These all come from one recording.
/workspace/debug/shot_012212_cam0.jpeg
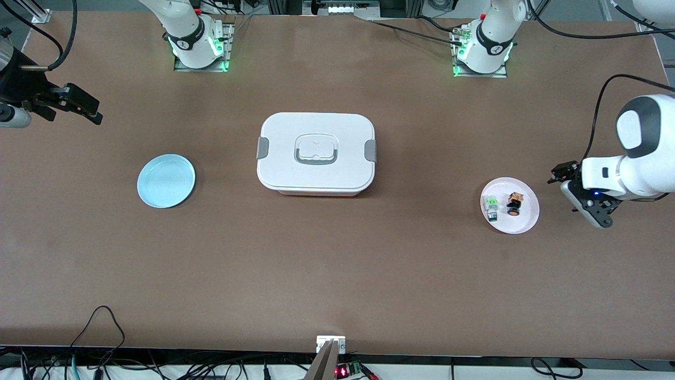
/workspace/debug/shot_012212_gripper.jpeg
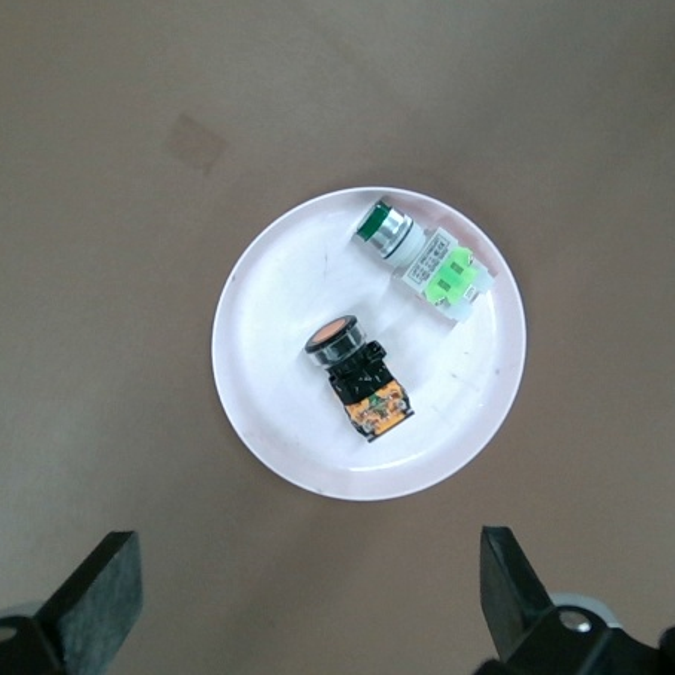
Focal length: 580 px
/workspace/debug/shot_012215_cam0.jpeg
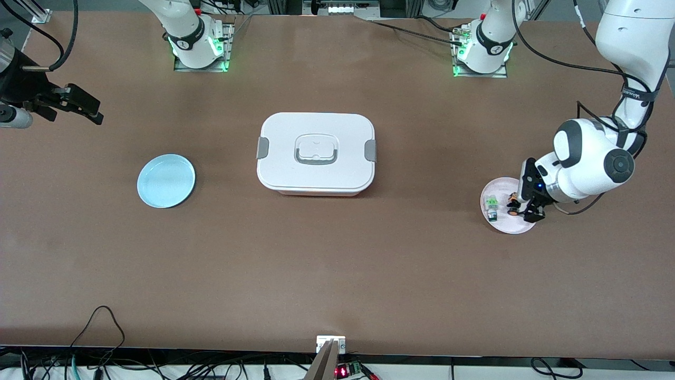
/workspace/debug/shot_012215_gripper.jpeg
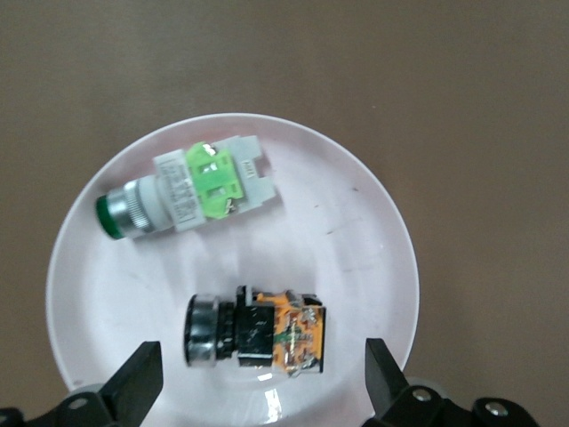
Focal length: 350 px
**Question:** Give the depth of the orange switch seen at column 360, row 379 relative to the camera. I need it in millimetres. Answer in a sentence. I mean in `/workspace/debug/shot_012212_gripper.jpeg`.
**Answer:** The orange switch seen at column 360, row 379 sits about 324 mm away.

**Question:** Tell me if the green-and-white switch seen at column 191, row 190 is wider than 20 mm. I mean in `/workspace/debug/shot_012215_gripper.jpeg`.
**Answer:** yes

